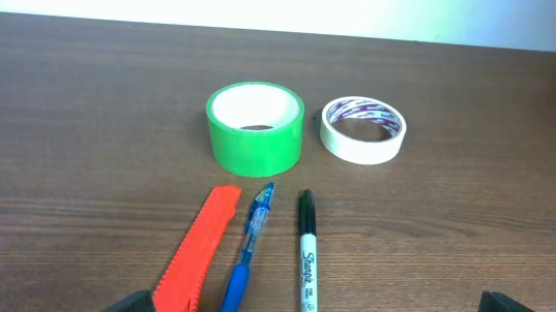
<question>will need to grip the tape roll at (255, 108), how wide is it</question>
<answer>roughly 82 mm</answer>
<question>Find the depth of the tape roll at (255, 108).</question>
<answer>Roughly 358 mm from the viewpoint.</answer>
